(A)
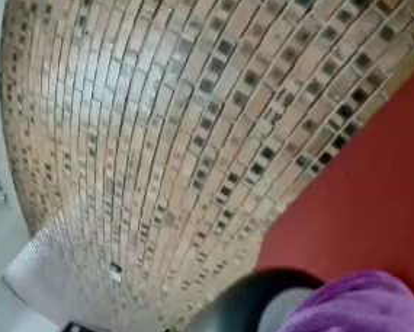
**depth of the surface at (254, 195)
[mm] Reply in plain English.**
900 mm or so.

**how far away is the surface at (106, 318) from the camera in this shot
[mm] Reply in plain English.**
2661 mm, roughly.

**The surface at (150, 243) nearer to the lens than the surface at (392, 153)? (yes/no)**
No.

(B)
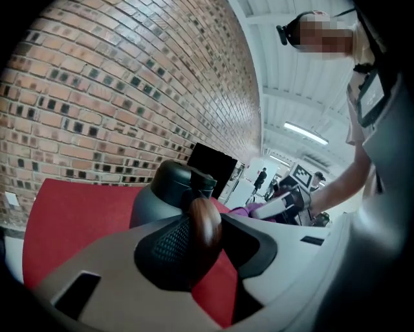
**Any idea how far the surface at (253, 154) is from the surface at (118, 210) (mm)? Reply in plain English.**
3912 mm

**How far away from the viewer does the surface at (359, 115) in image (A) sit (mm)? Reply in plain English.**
I'd estimate 607 mm.

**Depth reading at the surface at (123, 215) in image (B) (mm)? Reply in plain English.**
I'd say 210 mm.

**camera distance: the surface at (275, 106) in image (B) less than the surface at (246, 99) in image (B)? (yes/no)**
No.

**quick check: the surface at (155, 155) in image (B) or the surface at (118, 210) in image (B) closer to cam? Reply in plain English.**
That's the surface at (118, 210) in image (B).

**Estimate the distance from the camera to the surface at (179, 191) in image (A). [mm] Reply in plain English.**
1048 mm or so.

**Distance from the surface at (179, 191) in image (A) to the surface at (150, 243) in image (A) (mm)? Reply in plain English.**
Close to 499 mm.

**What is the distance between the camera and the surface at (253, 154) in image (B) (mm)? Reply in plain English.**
Maybe 3461 mm.

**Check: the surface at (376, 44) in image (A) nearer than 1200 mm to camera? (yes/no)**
Yes.

